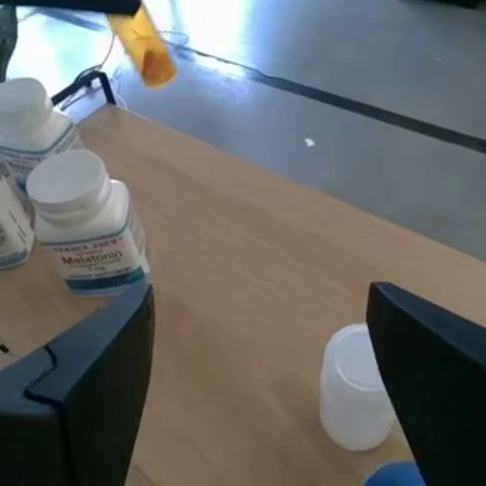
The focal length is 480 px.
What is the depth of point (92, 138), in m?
0.39
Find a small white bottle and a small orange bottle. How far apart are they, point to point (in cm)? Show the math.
Small white bottle: pixel (354, 388), depth ≈ 17.3 cm
Small orange bottle: pixel (142, 42), depth ≈ 27.4 cm
Gap across the image ≈ 18.8 cm
Depth gap = 27.4 − 17.3 = 10.1 cm
Straight-line distance = √(gap across the image² + depth gap²) = √(18.8² + 10.1²) = 21.3 cm
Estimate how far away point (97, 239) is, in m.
0.25
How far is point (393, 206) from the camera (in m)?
1.55
